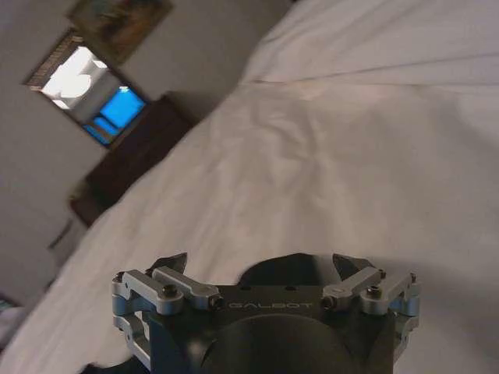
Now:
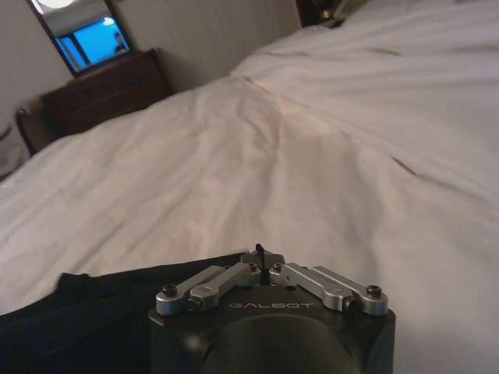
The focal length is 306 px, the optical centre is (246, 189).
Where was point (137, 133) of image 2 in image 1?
[161, 185]
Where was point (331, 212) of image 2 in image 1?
[472, 244]
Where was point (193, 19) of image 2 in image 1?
[191, 50]
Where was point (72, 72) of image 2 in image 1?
[105, 145]
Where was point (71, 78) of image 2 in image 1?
[105, 151]
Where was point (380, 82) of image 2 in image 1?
out of view
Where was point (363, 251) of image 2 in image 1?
out of view
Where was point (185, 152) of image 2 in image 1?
[206, 193]
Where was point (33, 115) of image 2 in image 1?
[83, 197]
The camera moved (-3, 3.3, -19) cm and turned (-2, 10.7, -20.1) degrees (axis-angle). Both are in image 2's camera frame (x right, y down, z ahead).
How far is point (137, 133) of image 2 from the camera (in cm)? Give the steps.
Match in image 1: (161, 185)
Lens distortion: small
Corrected for the turn = (161, 185) rotated by (2, -10.7, 20.1) degrees = (105, 132)
Parallax in x = 105 − 137 = -32 px
Pixels from centre = 105 − 246 = -141 px
Depth = (focal length × move right − pixels from centre × move ahead) ÷ parallax = (306 × (-3) − (-141) × (-19)) ÷ (-32) = (-918 − 2679) ÷ (-32) = -3597 ÷ (-32) = 112.4 cm
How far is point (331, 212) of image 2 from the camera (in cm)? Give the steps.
Match in image 1: (472, 244)
Lens distortion: small
Corrected for the turn = (472, 244) rotated by (2, -10.7, 20.1) degrees = (367, 285)
Parallax in y = 285 − 212 = 73 px
Pixels from centre = 285 − 189 = 96 px
Depth = (focal length × move down − pixels from centre × move ahead) ÷ parallax = (306 × 3.3 − 96 × (-19)) ÷ 73 = (1009.8 − (-1824)) ÷ 73 = 2833.8 ÷ 73 = 38.8 cm
